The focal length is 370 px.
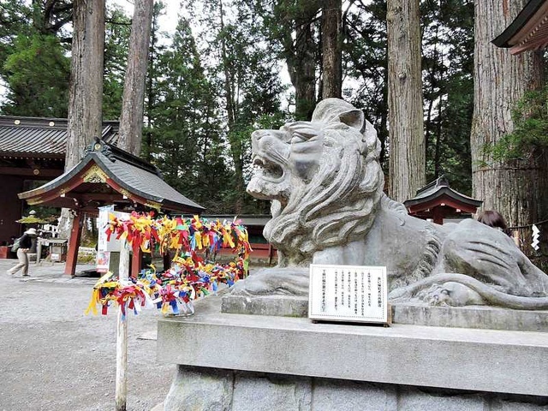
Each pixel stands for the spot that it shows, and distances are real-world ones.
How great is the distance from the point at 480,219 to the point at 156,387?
3.47 m

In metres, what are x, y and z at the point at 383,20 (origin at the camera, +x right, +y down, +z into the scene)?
(3.89, -6.60, 13.33)

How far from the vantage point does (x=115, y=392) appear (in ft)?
9.29

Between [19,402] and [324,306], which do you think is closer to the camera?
[324,306]

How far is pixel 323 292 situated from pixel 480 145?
16.2 ft

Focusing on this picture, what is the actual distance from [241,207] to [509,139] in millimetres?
12022

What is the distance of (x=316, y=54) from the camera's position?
1507cm

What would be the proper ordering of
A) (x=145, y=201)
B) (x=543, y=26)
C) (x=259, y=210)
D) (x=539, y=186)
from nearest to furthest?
1. (x=543, y=26)
2. (x=539, y=186)
3. (x=145, y=201)
4. (x=259, y=210)

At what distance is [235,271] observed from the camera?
258 cm

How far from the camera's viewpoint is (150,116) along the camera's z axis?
1747 cm

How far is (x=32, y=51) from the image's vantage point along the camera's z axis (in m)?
11.8

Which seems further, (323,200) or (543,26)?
(543,26)

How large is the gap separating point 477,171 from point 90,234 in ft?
39.4

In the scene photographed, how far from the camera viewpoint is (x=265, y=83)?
15859mm

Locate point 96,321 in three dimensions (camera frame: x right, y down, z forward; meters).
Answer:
(-2.44, 1.60, 5.14)

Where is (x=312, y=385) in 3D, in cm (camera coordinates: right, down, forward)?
(18, 85, 175)

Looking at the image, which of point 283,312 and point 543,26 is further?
point 543,26

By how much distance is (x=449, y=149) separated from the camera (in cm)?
1652

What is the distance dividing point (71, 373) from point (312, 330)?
2.68 meters

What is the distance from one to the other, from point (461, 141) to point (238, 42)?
10.3 meters

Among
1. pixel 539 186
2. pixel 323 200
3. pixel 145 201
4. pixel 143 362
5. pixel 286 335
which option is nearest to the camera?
pixel 286 335

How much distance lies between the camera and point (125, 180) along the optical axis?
7566 mm

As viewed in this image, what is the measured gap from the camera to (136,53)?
450 inches
